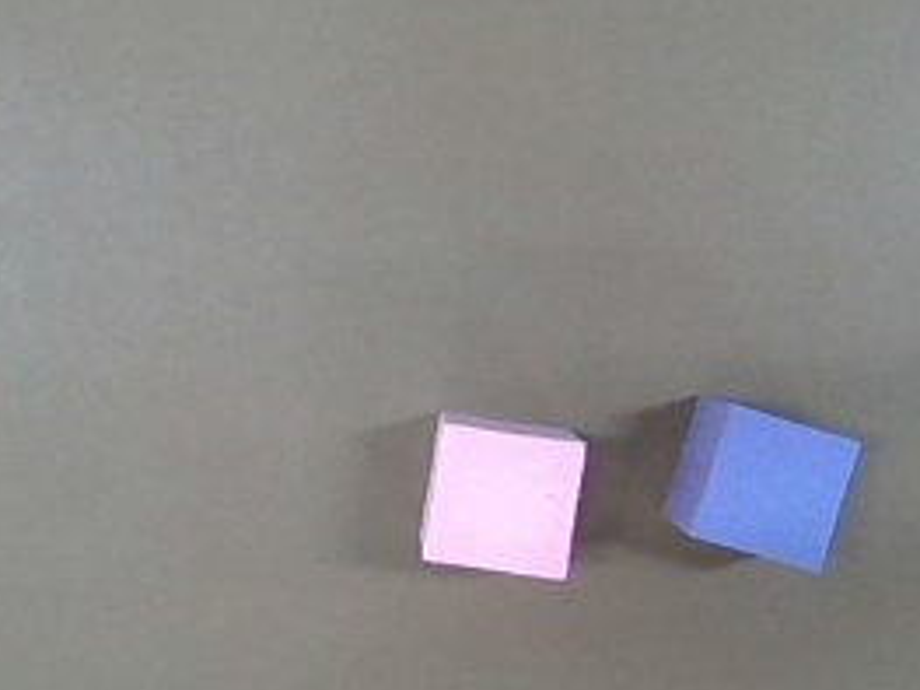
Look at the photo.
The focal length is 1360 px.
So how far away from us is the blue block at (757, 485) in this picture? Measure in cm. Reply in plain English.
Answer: Looks like 58.6 cm.
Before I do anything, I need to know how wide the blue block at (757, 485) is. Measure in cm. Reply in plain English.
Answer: Looks like 7.2 cm.
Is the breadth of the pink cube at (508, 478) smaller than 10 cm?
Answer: yes
